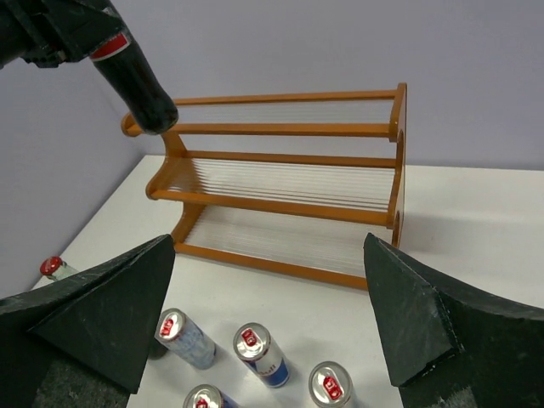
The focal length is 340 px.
How far apart are the fingertips and the slim can near (x=331, y=386)?
[A] 318 millimeters
[B] 78 millimeters
[C] 158 millimeters
Answer: [A]
